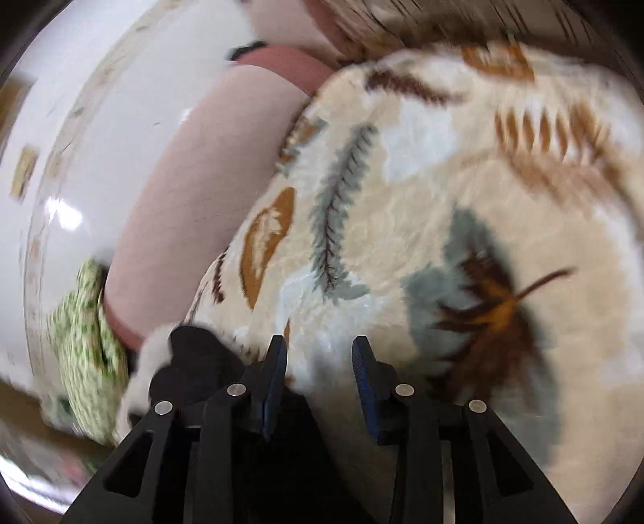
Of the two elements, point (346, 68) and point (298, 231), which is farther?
point (346, 68)

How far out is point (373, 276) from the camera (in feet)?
0.575

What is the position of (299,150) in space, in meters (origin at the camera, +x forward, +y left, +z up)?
(0.363, 0.031, 0.206)

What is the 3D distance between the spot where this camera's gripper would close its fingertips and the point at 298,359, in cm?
7.6

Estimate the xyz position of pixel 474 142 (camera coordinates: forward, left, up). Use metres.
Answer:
(0.149, -0.127, 0.110)

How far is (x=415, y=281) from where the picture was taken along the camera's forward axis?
0.491ft

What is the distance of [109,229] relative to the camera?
0.546 m

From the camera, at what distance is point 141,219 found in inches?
15.80

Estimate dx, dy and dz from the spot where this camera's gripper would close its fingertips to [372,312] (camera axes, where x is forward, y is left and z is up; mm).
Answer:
(35, -35, 13)

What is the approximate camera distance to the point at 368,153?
0.234m

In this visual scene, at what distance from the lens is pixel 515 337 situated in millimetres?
94

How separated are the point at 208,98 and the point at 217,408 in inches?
21.93

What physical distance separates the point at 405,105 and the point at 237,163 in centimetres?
29.8

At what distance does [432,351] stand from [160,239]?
1.556ft

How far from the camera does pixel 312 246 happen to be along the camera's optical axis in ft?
0.777

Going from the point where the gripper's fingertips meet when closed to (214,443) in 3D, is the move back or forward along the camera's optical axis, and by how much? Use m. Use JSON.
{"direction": "back", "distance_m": 0.077}

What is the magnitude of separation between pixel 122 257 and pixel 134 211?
10.7 centimetres

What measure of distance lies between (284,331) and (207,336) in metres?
0.078

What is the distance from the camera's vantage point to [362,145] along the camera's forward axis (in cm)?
24.8

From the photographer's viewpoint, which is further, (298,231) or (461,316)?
(298,231)

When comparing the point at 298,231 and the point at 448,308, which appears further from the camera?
the point at 298,231

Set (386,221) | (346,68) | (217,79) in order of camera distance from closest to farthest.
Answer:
(386,221)
(346,68)
(217,79)

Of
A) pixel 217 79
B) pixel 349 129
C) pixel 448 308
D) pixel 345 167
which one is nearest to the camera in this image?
pixel 448 308

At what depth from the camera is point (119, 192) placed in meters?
0.516

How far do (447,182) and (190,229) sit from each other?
0.420m

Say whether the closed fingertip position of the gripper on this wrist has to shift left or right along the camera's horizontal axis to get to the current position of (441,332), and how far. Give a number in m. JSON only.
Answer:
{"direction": "right", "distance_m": 0.069}

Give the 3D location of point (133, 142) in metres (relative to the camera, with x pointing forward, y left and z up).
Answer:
(0.468, 0.515, 0.378)
